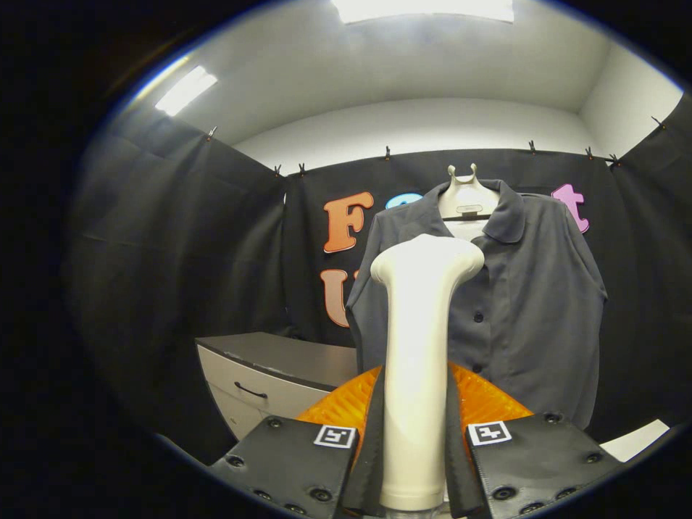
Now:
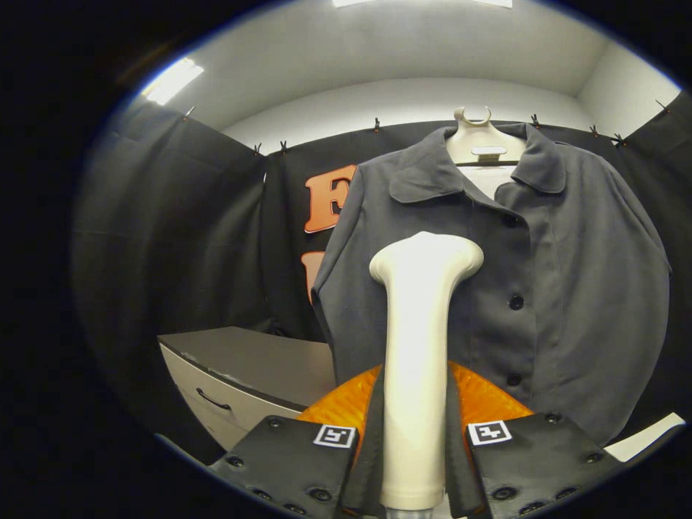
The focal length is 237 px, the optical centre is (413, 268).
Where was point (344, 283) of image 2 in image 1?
[369, 300]
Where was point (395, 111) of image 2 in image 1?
[405, 136]
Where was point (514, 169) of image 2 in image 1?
[485, 224]
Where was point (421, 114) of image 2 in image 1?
[429, 140]
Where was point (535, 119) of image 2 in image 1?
[533, 146]
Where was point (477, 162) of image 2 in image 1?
[461, 216]
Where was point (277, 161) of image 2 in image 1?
[295, 182]
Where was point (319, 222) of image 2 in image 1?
[337, 243]
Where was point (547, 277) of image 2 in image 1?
[501, 302]
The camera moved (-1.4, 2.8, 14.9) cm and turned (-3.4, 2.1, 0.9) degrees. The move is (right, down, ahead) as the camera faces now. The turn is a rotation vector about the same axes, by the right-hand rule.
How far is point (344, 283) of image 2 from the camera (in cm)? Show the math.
Same point in image 1: (369, 300)
Lens distortion: small
Corrected for the turn = (369, 300) rotated by (3.4, -2.1, -0.9) degrees = (361, 287)
Shift in x = 361 - 344 = 17 px
Pixels from centre = 361 - 413 = -52 px
Depth = (focal length * move right - pixels from centre * move ahead) / shift = (237 * (-1.4) - (-52) * 14.9) / 17 = (-331.8 - (-774.8)) / 17 = 443 / 17 = 26.1 cm
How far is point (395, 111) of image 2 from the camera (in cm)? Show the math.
Same point in image 1: (405, 136)
Lens distortion: too large to triangulate
Estimated depth ≈ 139.2 cm
